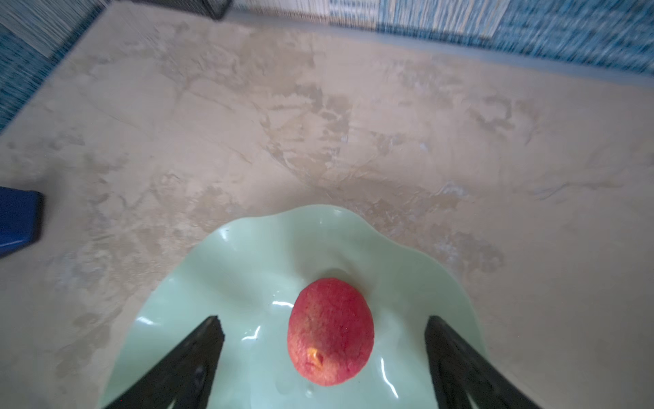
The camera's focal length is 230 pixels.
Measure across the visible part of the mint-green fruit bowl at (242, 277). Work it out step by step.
True size ≈ 20.1 cm
Edge pixels: (143, 307), (471, 307)
Apparent size = 471 − 143 = 328 px
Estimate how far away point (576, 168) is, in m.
0.19
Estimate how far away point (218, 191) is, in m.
0.24
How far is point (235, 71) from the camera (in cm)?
29.5
